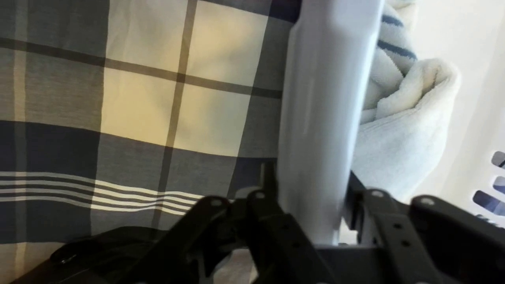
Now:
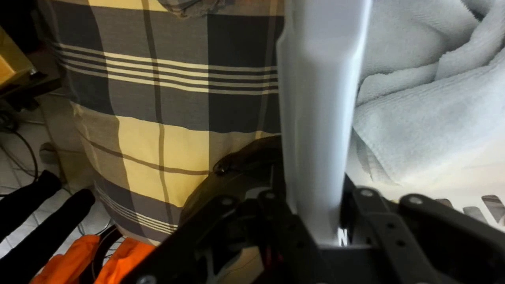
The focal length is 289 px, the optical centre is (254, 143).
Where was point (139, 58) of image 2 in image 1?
out of view
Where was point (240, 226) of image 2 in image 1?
on the gripper
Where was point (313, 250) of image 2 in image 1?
on the gripper
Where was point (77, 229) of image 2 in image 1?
out of view
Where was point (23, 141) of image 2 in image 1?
out of view
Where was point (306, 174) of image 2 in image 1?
moved
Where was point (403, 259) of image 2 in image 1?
on the gripper
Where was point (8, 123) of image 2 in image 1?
out of view
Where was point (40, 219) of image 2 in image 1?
out of view
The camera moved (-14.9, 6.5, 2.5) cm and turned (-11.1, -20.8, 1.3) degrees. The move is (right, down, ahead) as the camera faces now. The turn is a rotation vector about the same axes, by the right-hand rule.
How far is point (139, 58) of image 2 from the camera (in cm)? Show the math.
Same point in image 1: out of view, so can't triangulate
Estimated depth ≈ 39.7 cm
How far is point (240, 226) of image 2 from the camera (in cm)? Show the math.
Same point in image 1: it moves with the camera, so can't triangulate
Estimated depth ≈ 11.8 cm
